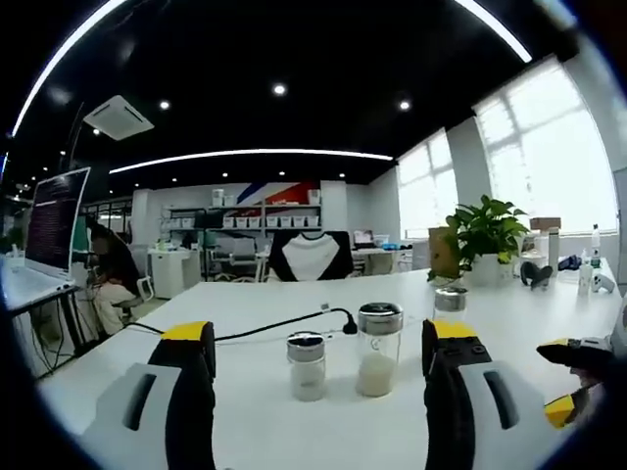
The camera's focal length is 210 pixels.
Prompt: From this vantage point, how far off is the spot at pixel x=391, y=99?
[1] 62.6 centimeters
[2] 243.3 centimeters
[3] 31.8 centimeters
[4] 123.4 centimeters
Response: [2]

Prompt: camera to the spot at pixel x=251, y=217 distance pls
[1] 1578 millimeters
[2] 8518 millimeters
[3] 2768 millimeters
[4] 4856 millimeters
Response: [4]

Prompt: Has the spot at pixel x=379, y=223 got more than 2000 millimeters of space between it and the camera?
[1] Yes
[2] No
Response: [1]

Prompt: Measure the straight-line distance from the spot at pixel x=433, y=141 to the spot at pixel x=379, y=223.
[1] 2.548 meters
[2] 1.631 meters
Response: [1]

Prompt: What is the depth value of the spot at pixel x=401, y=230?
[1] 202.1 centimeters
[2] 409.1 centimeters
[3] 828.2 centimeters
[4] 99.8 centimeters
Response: [2]

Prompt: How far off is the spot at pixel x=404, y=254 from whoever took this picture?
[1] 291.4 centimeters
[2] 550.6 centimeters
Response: [1]

